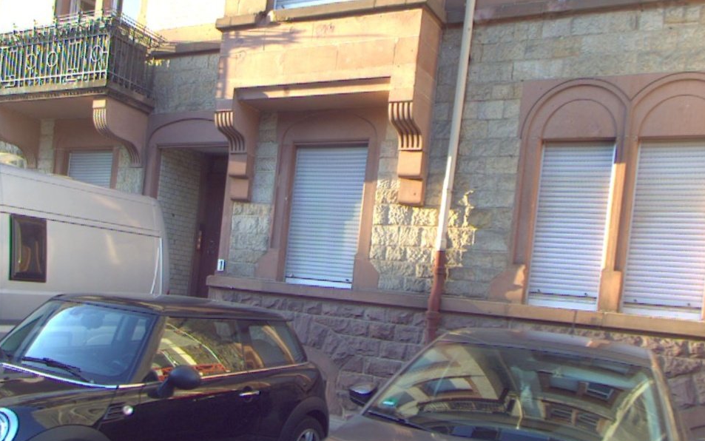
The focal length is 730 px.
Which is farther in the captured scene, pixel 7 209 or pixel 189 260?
pixel 189 260

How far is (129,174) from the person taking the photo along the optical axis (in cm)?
1138

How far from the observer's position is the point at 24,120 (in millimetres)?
12151

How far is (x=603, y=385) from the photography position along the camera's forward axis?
3.89m

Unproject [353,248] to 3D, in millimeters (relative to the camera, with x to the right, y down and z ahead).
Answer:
(-2, 357, 9672)

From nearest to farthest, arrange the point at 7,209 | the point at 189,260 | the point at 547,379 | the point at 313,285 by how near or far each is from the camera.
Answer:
the point at 547,379 → the point at 7,209 → the point at 313,285 → the point at 189,260

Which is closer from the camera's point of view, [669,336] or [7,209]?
[7,209]

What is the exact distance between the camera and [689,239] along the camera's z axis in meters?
7.98

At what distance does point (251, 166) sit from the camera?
33.6 feet

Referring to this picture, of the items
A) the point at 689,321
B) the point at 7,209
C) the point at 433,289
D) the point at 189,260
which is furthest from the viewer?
the point at 189,260

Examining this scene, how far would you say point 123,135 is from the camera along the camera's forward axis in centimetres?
1091

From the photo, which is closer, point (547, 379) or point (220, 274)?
point (547, 379)

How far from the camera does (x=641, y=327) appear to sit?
7700mm

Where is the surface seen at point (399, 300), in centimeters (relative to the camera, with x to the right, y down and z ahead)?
(56, 93, 889)

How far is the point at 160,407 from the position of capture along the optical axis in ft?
14.0

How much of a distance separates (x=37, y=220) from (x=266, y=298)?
3.73m

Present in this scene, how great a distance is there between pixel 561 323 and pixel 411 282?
1841 millimetres

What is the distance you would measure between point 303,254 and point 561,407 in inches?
211

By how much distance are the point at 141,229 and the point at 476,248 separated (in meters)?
3.86

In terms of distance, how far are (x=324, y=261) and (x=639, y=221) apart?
3837mm

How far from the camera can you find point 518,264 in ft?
28.0

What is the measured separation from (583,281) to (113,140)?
274 inches

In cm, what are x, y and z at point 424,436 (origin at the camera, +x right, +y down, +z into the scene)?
(33, 96, 331)
